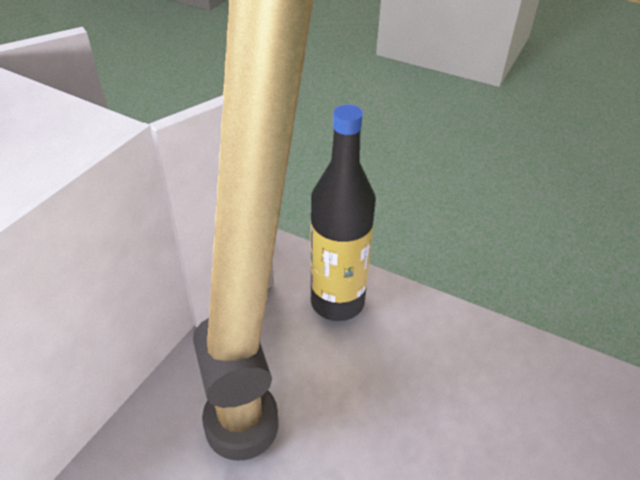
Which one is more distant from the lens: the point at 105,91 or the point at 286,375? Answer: point at 105,91
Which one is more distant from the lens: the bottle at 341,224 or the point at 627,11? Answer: point at 627,11
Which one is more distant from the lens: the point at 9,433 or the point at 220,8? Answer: point at 220,8
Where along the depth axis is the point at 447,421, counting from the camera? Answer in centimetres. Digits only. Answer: 69.6
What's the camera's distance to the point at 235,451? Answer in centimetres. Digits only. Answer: 63.9
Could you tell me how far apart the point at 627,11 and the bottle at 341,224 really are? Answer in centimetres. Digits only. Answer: 329.9
